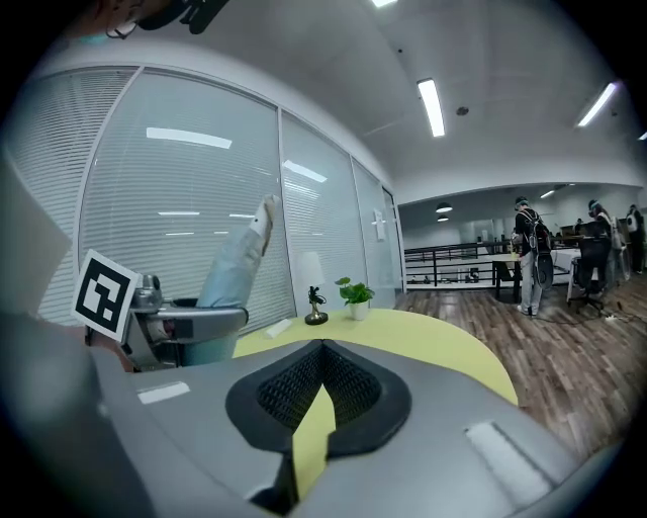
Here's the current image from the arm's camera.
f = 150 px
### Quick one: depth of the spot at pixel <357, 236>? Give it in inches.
approx. 68.0 inches

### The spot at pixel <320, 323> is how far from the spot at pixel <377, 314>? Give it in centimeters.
approx. 30.9 centimeters

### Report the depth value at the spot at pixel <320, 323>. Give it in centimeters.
approx. 77.5 centimeters

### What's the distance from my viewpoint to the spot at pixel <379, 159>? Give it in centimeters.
approx. 283.6 centimeters

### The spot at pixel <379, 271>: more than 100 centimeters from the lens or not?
yes

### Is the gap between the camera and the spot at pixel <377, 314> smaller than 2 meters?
yes

